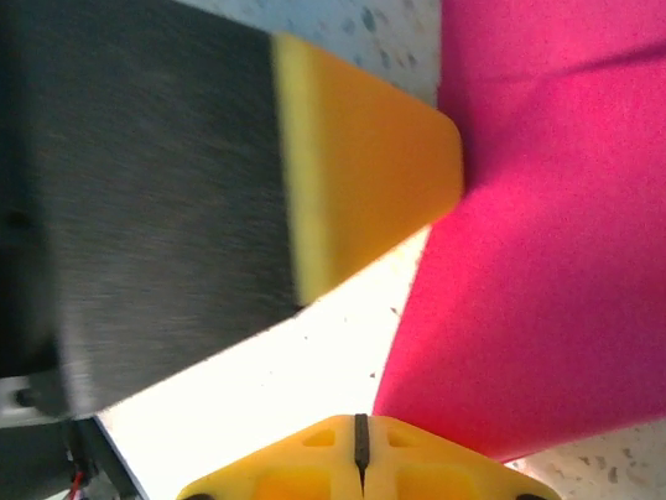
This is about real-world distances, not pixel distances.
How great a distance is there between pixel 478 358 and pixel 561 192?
0.035 metres

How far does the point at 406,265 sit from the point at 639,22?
0.193 ft

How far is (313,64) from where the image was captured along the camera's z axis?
0.199ft

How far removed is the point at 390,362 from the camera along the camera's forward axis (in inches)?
4.42

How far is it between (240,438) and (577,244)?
14.6cm

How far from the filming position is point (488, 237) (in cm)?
8.8

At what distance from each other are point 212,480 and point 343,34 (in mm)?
91

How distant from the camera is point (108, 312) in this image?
62 mm

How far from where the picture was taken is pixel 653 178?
6.6 centimetres

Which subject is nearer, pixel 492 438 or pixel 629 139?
pixel 629 139

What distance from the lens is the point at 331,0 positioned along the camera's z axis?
0.109 m

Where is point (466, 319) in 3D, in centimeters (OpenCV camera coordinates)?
(2.6, 1.4, 9.4)

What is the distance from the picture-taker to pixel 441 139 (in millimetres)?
80

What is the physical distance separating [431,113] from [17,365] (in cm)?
7.4

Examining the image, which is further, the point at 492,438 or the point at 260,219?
the point at 492,438

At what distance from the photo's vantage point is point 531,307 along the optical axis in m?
0.083

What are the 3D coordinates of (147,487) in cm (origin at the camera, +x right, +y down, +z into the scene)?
(-10.9, 14.0, 28.7)

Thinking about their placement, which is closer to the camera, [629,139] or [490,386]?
[629,139]

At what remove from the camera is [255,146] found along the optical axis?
0.200 ft

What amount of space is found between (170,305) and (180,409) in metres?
0.176

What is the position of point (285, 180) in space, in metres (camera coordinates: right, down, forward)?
(-0.006, -0.009, 0.062)
